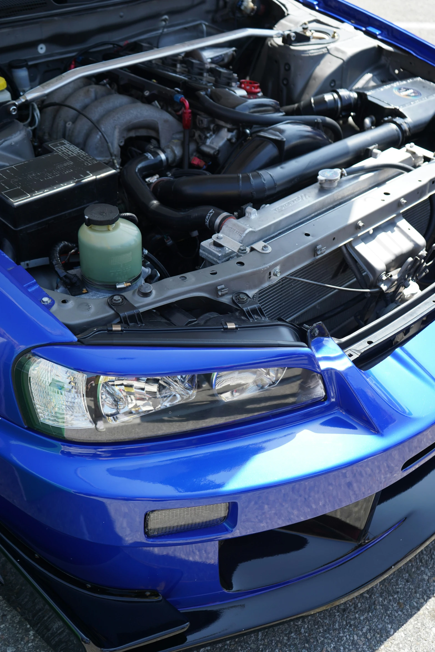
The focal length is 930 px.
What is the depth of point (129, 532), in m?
1.583
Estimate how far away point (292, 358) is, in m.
1.674
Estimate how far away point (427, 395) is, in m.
1.784
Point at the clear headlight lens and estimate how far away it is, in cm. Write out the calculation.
Pixel: (153, 400)
Edge pixels: (20, 403), (325, 395)
Span in the image = √((325 − 20)² + (403 − 395)²) = 305 px
Real span ≈ 53.0 cm
Depth = focal length × real span ÷ span in the image = 930 × 53.0 ÷ 305 = 161.6 cm
